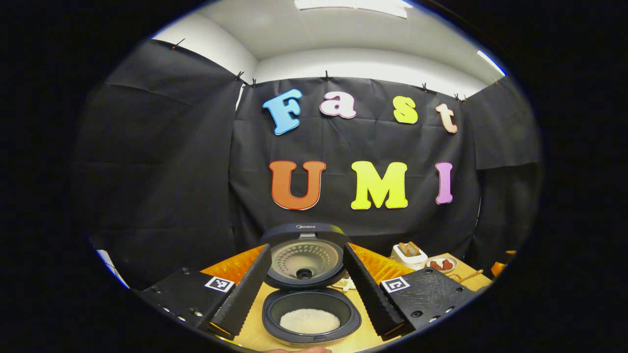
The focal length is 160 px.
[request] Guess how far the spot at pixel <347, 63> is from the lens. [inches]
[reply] 38.7 in
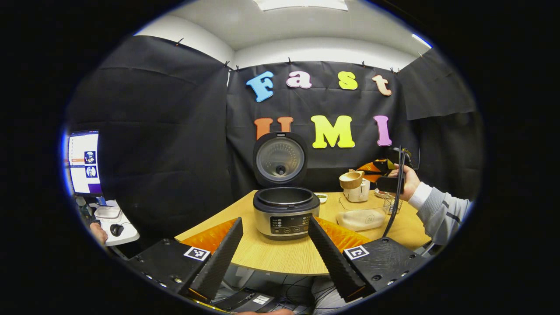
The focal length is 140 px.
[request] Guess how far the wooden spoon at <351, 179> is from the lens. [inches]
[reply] 15.2 in
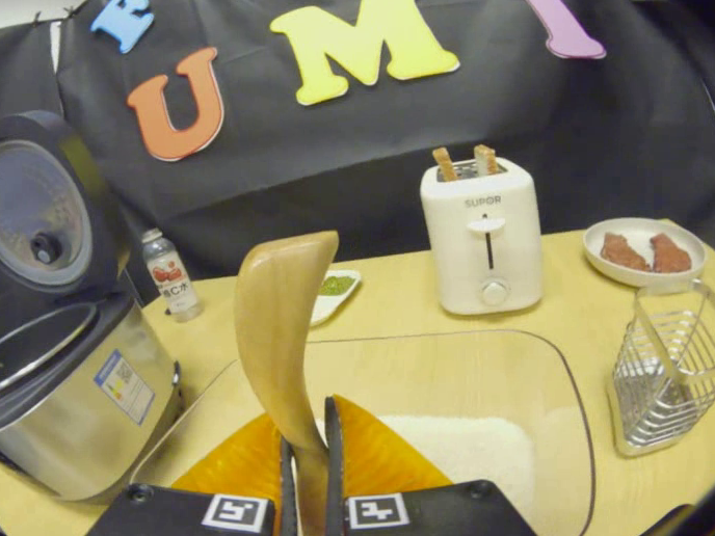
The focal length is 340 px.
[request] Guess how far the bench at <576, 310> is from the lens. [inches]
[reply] 14.0 in
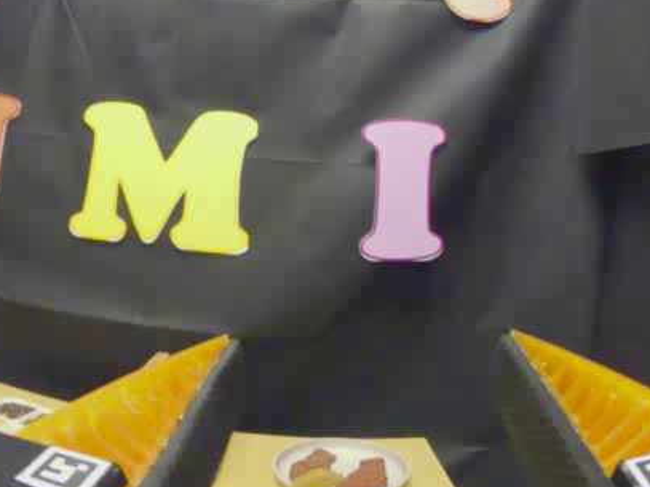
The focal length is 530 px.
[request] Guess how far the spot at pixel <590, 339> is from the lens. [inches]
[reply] 40.1 in
